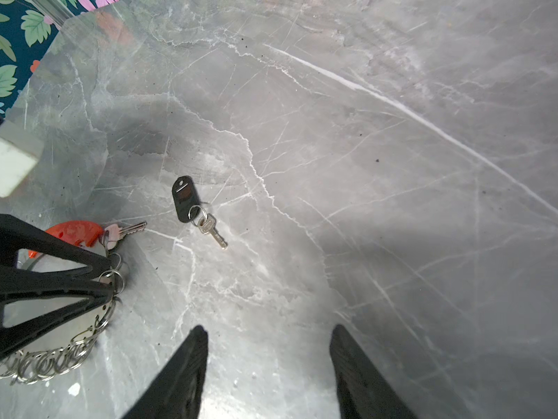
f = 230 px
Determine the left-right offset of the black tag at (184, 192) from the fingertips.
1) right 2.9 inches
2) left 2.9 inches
2
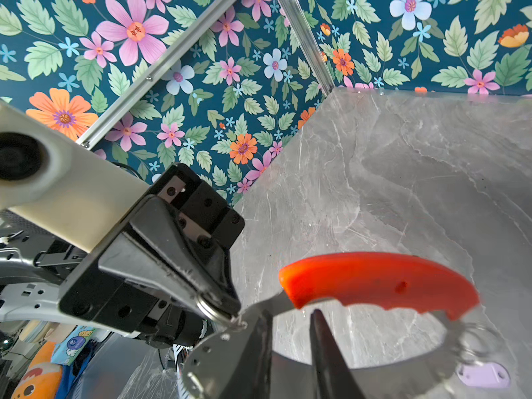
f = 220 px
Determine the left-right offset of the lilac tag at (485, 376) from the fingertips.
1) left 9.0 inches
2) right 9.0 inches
2
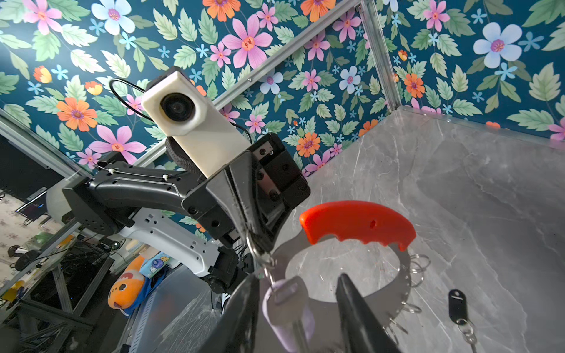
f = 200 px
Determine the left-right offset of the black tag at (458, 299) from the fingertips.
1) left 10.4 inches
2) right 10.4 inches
2
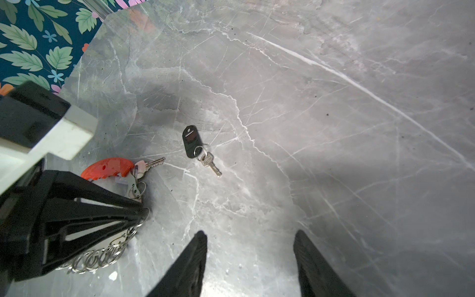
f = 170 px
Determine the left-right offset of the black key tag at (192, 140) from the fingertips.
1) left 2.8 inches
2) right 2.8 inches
1
